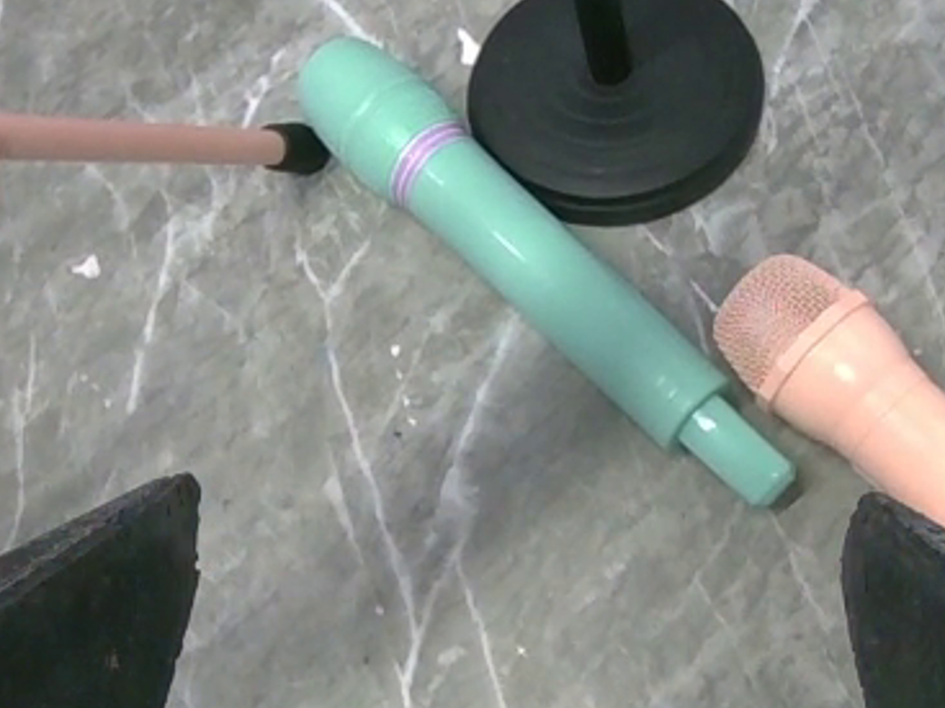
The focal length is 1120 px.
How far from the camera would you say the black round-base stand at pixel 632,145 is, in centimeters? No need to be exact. 41
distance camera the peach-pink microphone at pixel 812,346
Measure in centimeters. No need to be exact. 34
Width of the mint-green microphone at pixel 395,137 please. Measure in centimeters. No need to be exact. 3
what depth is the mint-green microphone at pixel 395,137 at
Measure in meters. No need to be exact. 0.40
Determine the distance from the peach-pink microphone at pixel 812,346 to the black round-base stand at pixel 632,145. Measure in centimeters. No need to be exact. 12
